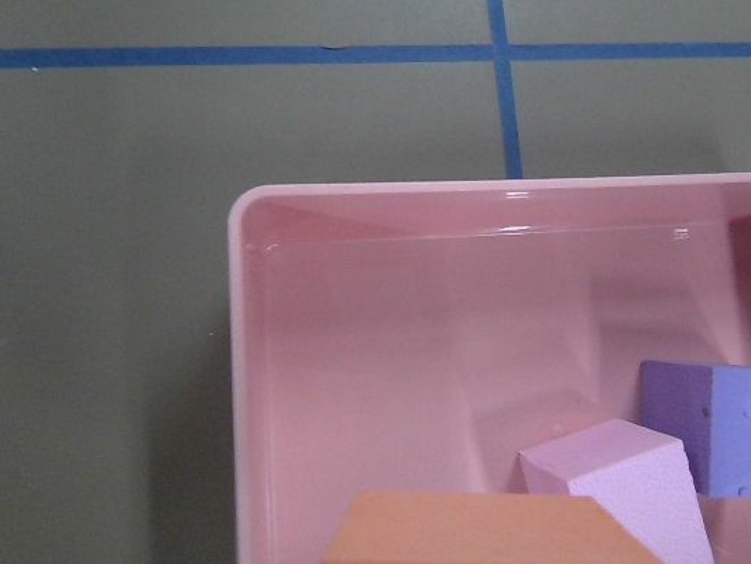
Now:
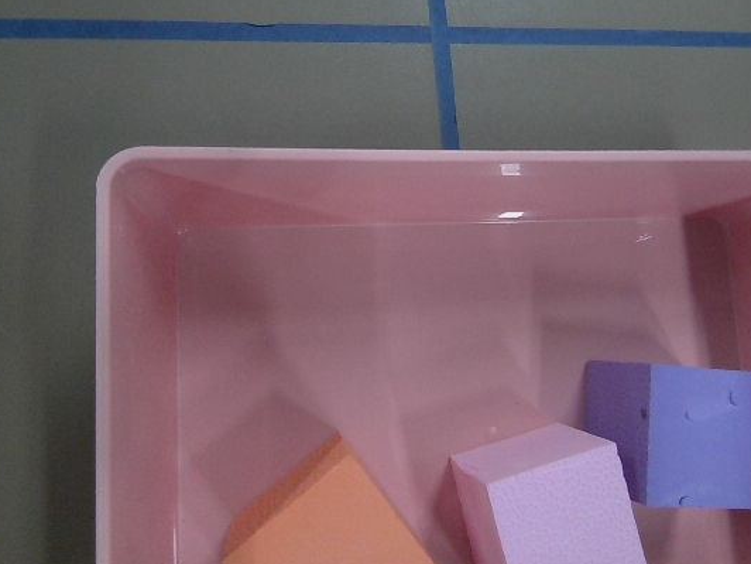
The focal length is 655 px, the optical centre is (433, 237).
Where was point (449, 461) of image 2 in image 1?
[518, 457]
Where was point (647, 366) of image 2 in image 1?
[708, 369]
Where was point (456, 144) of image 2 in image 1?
[518, 158]
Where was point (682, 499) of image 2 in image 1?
[741, 490]
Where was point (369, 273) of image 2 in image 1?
[440, 282]
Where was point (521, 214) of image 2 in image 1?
[579, 225]
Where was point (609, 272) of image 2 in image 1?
[661, 276]
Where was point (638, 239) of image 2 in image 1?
[688, 245]
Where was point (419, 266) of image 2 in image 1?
[486, 274]
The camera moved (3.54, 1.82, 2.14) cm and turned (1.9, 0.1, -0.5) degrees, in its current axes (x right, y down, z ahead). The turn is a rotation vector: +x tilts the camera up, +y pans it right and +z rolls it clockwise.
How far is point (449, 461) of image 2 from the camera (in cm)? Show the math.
Match in image 1: (518, 457)
Lens distortion: small
With the camera's turn undone = (518, 457) rotated by (-1.9, -0.1, 0.5) degrees = (516, 482)
Disparity in x = 516 − 449 = 67 px
Pixels from centre = 516 − 433 = 83 px
Depth = (focal length × move right − pixels from centre × move ahead) ÷ disparity = (655 × 3.54 − 83 × 2.14) ÷ 67 = (2318.7 − 177.62) ÷ 67 = 2141.08 ÷ 67 = 32.0 cm
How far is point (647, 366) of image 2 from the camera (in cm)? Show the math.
Match in image 1: (708, 369)
Lens distortion: small
With the camera's turn undone = (708, 369) rotated by (-1.9, -0.1, 0.5) degrees = (707, 394)
Disparity in x = 707 − 647 = 60 px
Pixels from centre = 707 − 433 = 274 px
Depth = (focal length × move right − pixels from centre × move ahead) ÷ disparity = (655 × 3.54 − 274 × 2.14) ÷ 60 = (2318.7 − 586.36) ÷ 60 = 1732.34 ÷ 60 = 28.9 cm
